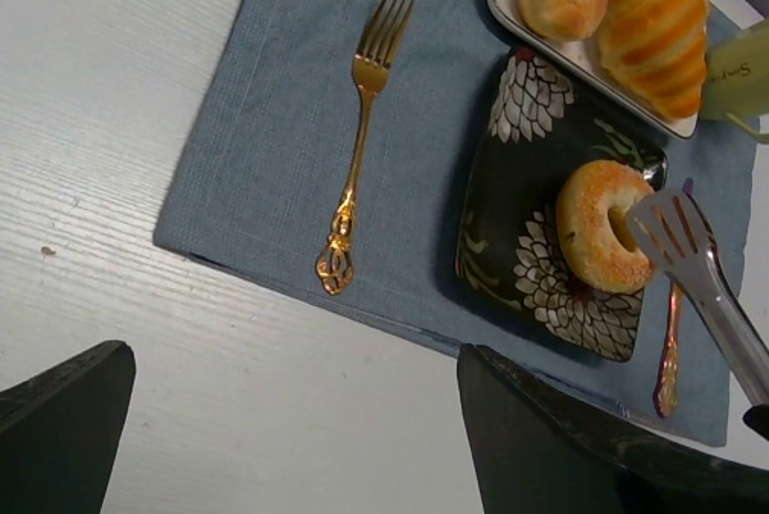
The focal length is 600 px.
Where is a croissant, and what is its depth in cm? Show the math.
Position in the image: (652, 31)
Edge pixels: (601, 25), (705, 40)
Apparent size = sqrt((705 - 601)^2 + (40 - 25)^2) = 105 px
Real size ≈ 8.1 cm
Distance = focal length * real size / apparent size = 600 * 8.1 / 105 = 46.3 cm
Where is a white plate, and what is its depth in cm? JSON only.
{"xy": [577, 55], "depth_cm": 48.2}
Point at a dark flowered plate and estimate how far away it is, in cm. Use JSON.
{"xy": [550, 124], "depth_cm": 46.1}
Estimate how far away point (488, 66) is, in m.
0.437
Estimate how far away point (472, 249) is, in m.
0.412
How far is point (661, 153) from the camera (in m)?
0.495
